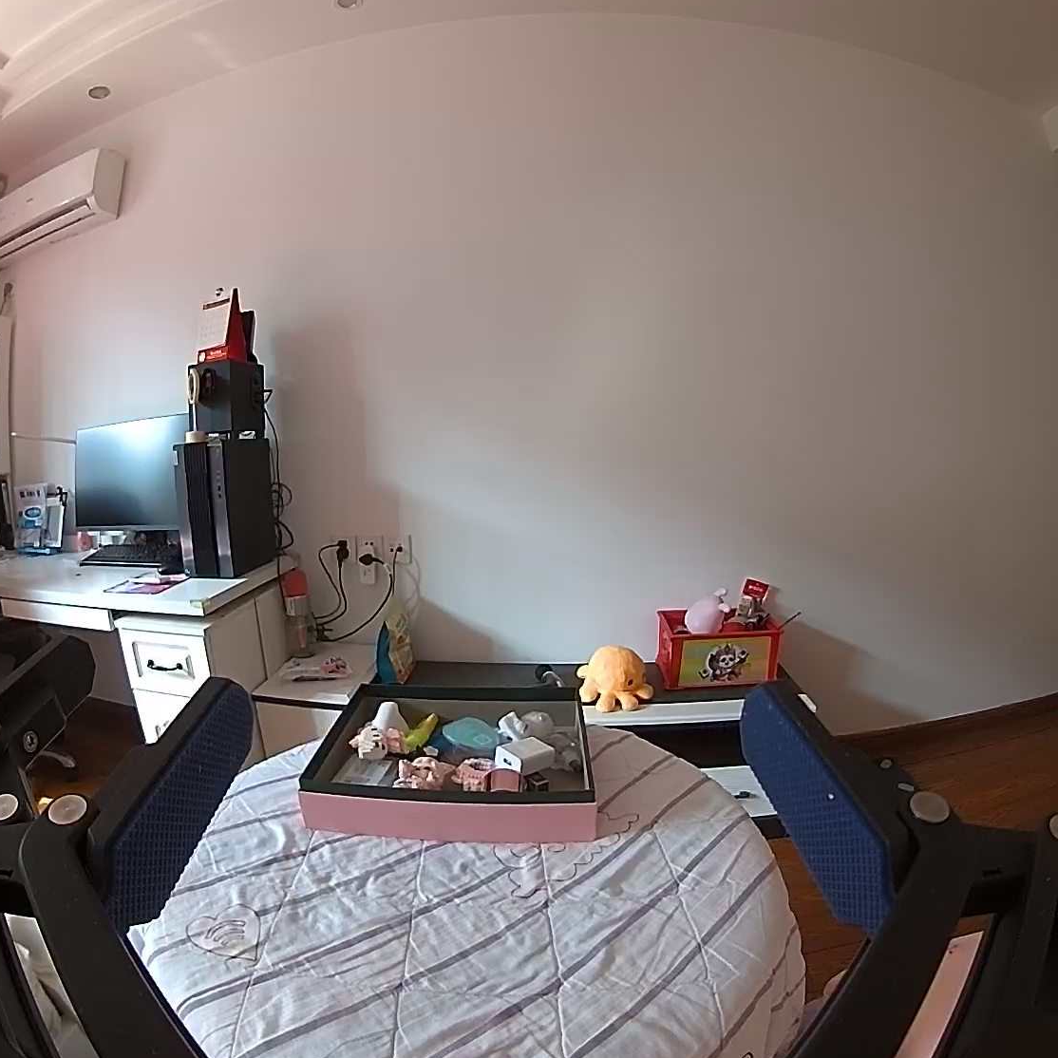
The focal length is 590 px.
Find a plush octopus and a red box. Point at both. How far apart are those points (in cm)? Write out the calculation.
Plush octopus: at (611, 676), depth ≈ 136.7 cm
Red box: at (738, 655), depth ≈ 140.7 cm
Gap across the image ≈ 35.5 cm
Depth gap = 140.7 − 136.7 = 4.0 cm
Straight-line distance = √(gap across the image² + depth gap²) = √(35.5² + 4.0²) = 35.7 cm
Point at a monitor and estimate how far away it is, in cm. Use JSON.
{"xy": [125, 462], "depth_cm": 158.6}
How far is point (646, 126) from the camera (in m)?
1.465
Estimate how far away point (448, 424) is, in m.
1.628
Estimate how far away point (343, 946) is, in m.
0.334
